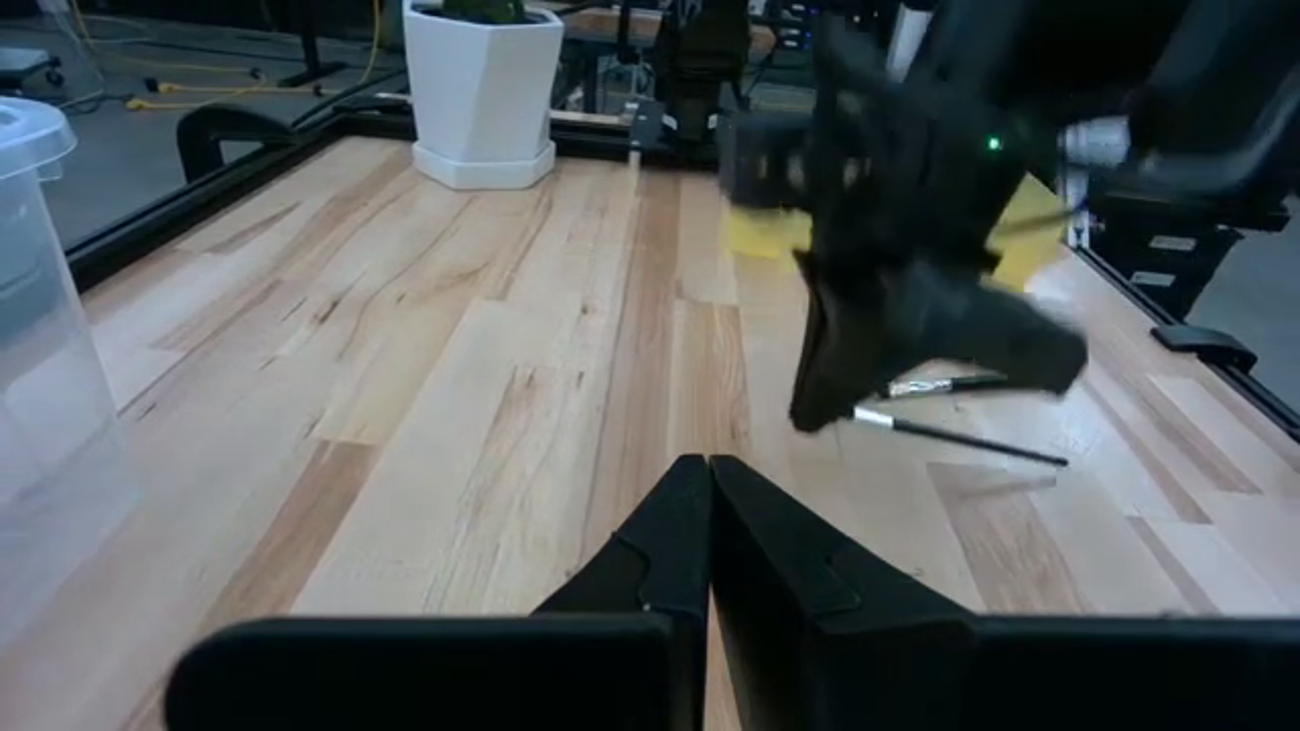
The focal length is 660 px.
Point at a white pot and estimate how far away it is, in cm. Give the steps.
Pixel: (480, 68)
Edge pixels: (411, 94), (549, 94)
Size in pixels = 549 - 411 = 138 px
Real size: about 11.9 cm
Depth = focal length * real size / size in pixels = 660 * 11.9 / 138 = 56.9 cm
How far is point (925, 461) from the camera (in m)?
0.335
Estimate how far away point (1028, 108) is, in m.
0.214
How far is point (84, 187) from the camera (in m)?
2.625
